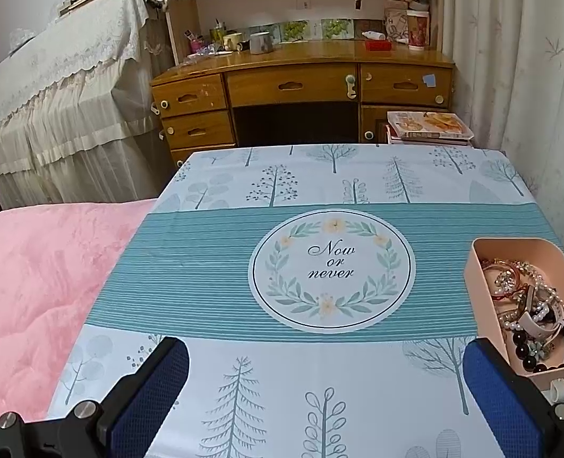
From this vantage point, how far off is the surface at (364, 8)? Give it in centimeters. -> 126.9
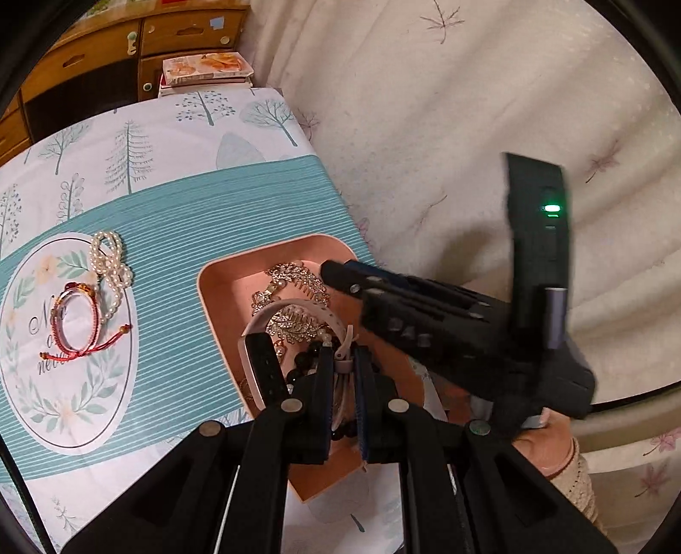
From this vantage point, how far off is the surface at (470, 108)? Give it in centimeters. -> 22.3
